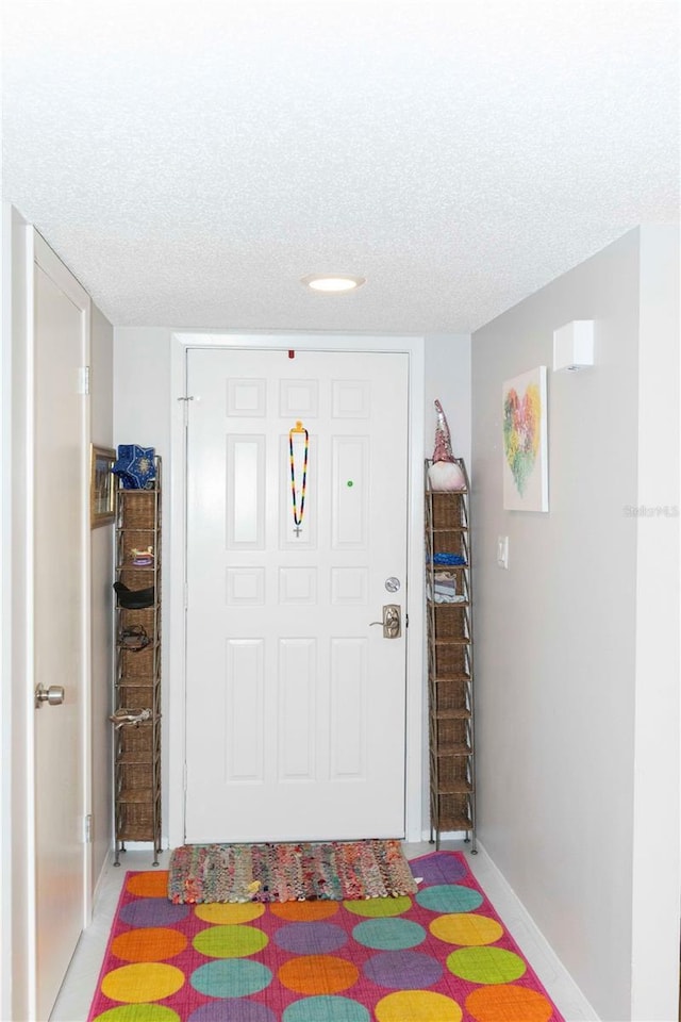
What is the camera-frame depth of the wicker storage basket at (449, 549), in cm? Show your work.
Edge pixels: (449, 528), (449, 569)
True size across the view: about 18.3 cm
Size in pixels = 569 - 528 = 41 px
Focal length: about 930 px
Distance = focal length * true size / size in pixels = 930 * 18.3 / 41 = 415.1 cm
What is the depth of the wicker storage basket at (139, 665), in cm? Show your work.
Edge pixels: (119, 664), (160, 664)
True size across the view: about 17.4 cm
Size in pixels = 160 - 119 = 41 px
Distance = focal length * true size / size in pixels = 930 * 17.4 / 41 = 394.7 cm
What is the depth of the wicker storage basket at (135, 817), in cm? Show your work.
Edge pixels: (135, 796), (135, 842)
True size across the view: about 19.5 cm
Size in pixels = 842 - 796 = 46 px
Distance = focal length * true size / size in pixels = 930 * 19.5 / 46 = 394.2 cm
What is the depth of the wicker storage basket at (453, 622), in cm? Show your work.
Edge pixels: (451, 604), (451, 641)
True size across the view: about 16.4 cm
Size in pixels = 641 - 604 = 37 px
Distance = focal length * true size / size in pixels = 930 * 16.4 / 37 = 412.2 cm
